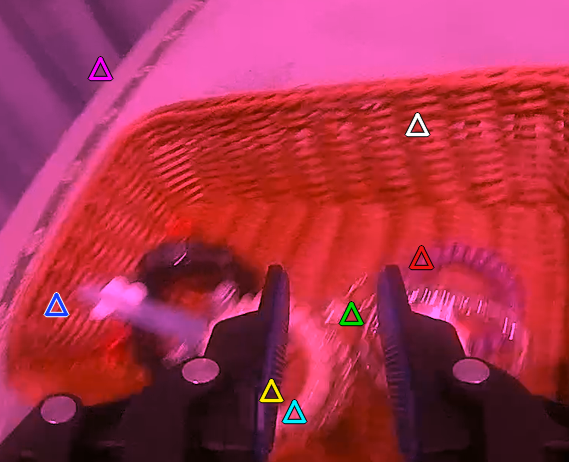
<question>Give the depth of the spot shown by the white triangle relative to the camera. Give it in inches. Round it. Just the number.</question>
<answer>8</answer>
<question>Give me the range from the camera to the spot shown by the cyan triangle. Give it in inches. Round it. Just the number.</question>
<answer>7</answer>
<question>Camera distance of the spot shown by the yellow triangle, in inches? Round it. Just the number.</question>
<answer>3</answer>
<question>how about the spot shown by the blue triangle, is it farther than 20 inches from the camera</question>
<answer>no</answer>
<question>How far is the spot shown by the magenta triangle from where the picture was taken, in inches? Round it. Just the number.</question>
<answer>27</answer>
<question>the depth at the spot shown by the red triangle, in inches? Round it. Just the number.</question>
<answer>7</answer>
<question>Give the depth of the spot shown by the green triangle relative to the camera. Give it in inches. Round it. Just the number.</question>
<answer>8</answer>
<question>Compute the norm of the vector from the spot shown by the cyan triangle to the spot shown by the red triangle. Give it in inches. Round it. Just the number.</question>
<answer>3</answer>
